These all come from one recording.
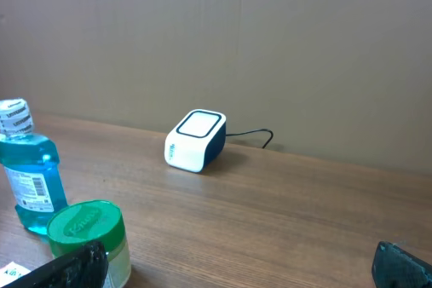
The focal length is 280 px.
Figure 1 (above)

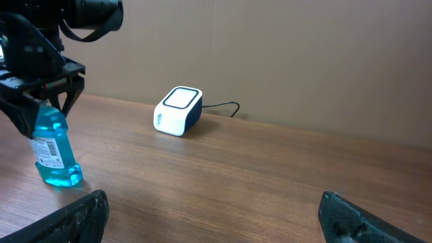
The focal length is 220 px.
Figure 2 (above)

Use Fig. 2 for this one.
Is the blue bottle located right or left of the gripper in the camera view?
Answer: left
